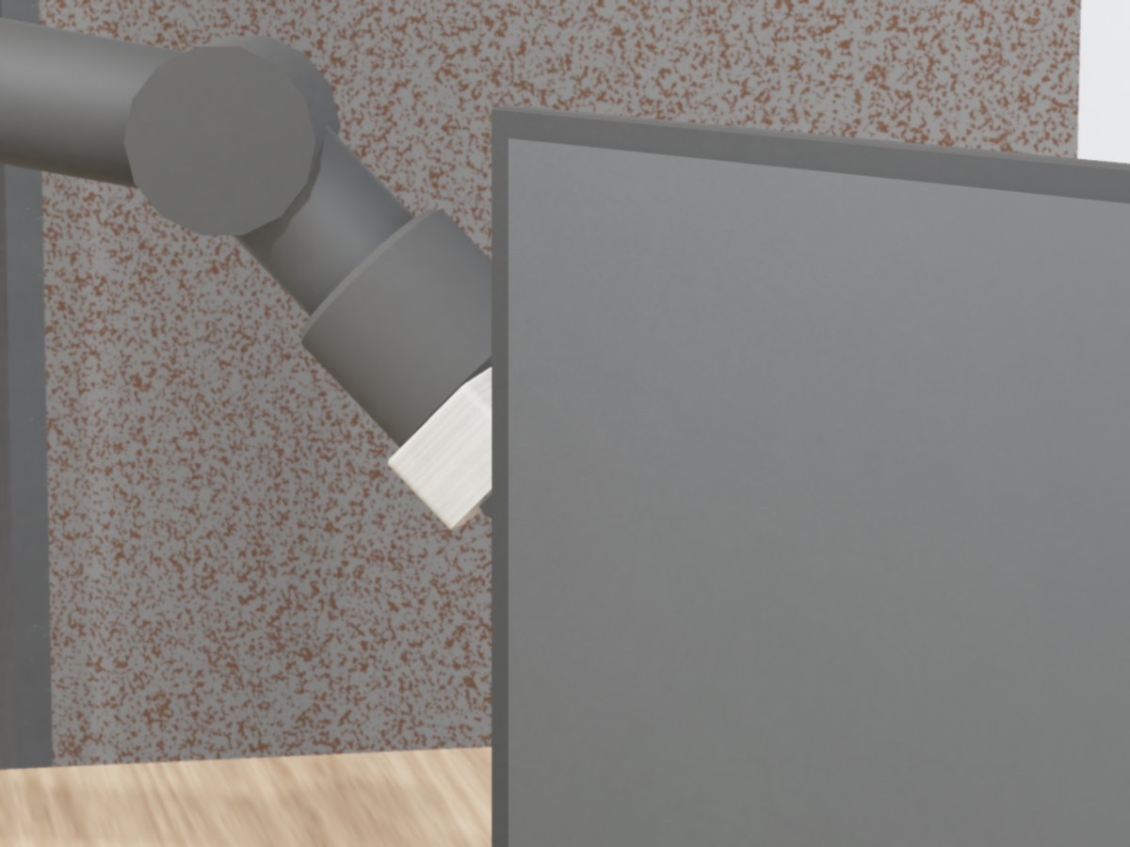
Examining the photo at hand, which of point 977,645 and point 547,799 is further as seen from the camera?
point 547,799

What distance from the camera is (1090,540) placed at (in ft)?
3.119

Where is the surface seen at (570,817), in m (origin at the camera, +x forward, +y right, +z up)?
(1.131, 0.002, -0.117)

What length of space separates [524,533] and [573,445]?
3.8cm

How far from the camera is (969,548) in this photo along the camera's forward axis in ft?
3.232

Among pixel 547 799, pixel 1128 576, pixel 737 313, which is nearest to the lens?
pixel 1128 576

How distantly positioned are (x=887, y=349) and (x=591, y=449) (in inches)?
5.18

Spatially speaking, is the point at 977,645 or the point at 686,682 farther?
the point at 686,682

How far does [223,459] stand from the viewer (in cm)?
423.8

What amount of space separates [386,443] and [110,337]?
375mm

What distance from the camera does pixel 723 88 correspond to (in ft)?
12.721

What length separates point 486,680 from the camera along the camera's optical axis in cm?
410.9

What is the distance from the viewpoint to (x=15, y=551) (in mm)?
3462

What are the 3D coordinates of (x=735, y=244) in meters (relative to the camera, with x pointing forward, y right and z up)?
(1.047, 0.047, 0.049)

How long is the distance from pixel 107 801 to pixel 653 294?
3.107 ft

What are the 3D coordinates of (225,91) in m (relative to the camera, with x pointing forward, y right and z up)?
(1.355, -0.120, 0.118)

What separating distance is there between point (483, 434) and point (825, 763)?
315 millimetres

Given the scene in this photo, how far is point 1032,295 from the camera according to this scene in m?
0.959

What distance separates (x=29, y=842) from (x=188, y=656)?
2.425 meters

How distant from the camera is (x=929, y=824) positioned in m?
1.007

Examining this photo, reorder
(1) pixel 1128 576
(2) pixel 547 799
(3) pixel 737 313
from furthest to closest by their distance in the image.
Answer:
(2) pixel 547 799
(3) pixel 737 313
(1) pixel 1128 576

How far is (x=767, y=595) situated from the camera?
3.445ft
